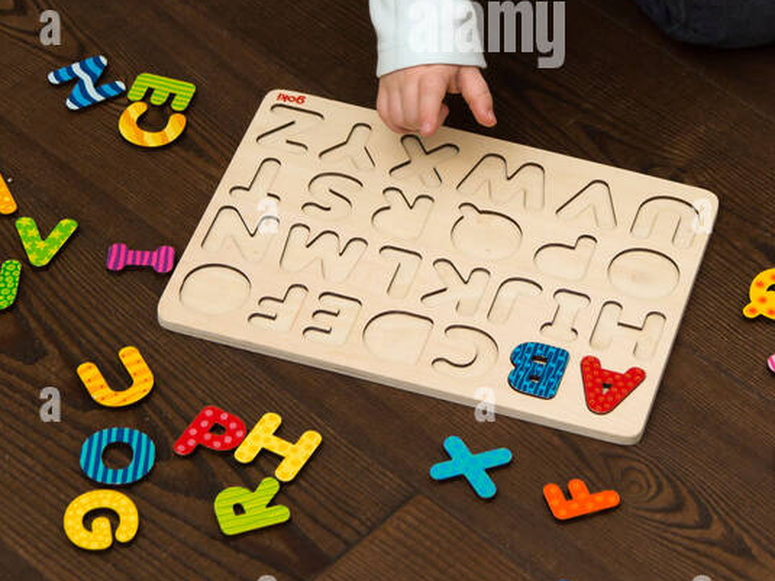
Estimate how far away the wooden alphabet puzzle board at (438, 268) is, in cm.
111.6
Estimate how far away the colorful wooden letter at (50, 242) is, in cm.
114.2
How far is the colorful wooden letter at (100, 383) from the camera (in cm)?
108.0
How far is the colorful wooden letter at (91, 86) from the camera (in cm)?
122.0
